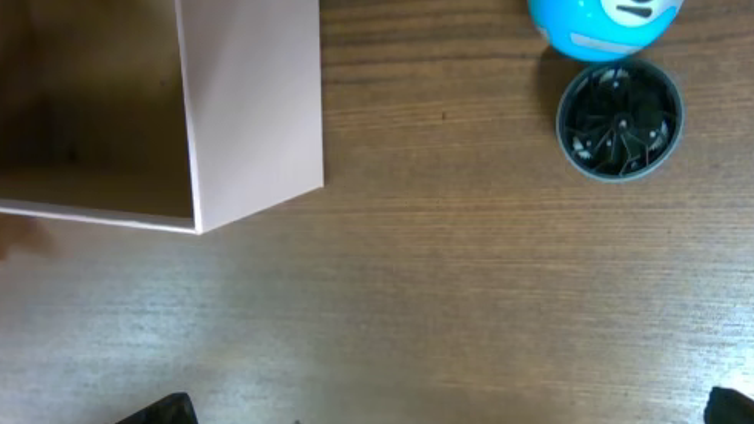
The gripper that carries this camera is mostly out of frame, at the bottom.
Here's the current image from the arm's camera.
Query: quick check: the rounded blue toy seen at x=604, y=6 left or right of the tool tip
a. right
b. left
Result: a.
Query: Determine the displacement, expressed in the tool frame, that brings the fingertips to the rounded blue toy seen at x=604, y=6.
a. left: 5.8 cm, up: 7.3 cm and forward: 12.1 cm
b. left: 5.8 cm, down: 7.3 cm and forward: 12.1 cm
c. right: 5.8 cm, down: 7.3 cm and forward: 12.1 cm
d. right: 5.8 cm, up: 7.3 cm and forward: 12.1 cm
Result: d.
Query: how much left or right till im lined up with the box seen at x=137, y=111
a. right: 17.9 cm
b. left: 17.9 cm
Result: b.
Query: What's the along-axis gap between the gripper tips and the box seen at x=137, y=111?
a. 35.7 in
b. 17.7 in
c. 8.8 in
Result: c.
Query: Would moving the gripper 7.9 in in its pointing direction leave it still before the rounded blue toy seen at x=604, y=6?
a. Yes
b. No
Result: b.
